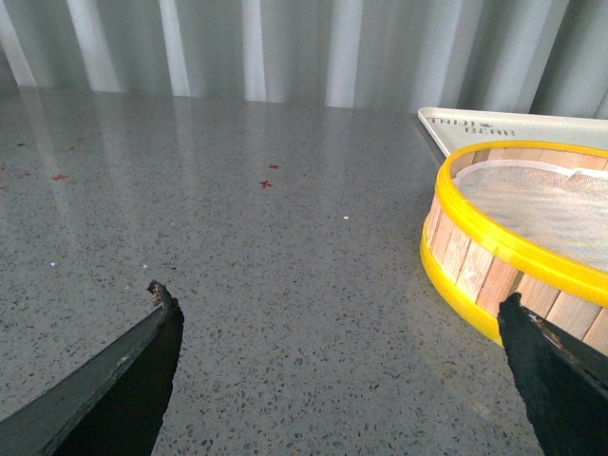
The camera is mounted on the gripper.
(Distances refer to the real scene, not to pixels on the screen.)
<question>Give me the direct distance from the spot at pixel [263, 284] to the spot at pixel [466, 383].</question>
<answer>approx. 5.6 in</answer>
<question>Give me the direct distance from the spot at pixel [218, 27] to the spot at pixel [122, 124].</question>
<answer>approx. 9.9 in</answer>
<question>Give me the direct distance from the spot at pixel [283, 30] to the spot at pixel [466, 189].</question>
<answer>approx. 19.0 in</answer>
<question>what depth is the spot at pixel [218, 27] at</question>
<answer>approx. 25.8 in</answer>
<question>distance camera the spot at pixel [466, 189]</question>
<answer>approx. 12.8 in</answer>
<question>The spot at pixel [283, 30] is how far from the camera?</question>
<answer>approx. 25.6 in</answer>
